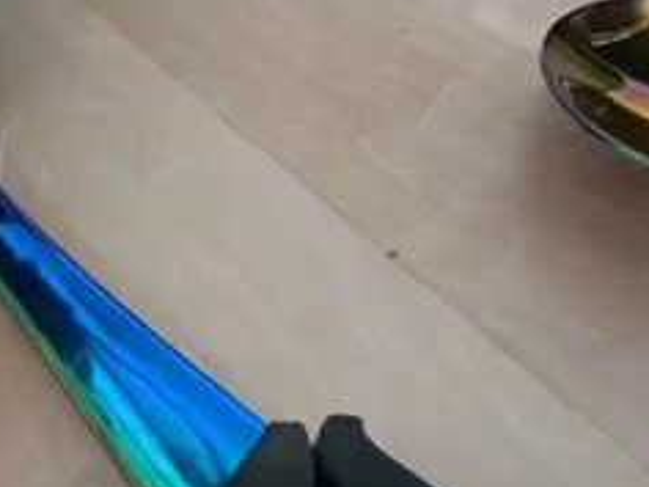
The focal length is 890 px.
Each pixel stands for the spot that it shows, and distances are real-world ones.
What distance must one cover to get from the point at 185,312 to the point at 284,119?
3.8cm

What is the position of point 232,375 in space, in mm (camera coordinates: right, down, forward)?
(-13, 18, 120)

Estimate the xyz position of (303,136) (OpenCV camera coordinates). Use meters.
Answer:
(-0.004, -0.017, 0.144)

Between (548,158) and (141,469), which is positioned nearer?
(141,469)

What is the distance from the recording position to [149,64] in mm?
157

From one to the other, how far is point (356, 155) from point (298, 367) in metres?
0.04

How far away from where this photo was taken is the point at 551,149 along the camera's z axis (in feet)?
0.46

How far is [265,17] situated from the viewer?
161mm

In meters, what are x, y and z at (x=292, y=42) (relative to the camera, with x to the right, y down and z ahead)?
(-0.006, -0.034, 0.157)

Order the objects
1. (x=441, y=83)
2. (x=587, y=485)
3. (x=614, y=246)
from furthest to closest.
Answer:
(x=441, y=83)
(x=614, y=246)
(x=587, y=485)

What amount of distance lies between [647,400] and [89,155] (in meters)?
0.09

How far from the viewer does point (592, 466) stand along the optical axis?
110 millimetres

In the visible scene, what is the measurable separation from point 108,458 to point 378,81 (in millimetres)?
75

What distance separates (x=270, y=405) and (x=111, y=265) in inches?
1.34

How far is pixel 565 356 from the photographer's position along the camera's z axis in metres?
0.12

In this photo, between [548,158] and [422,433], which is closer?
[422,433]

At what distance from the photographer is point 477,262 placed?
12.8cm

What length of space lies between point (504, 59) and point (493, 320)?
0.05 meters

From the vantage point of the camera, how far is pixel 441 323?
12.3 cm

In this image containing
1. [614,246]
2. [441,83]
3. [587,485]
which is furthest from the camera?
[441,83]

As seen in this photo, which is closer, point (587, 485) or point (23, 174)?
point (587, 485)

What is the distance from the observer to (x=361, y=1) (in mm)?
162

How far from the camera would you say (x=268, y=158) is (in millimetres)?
142
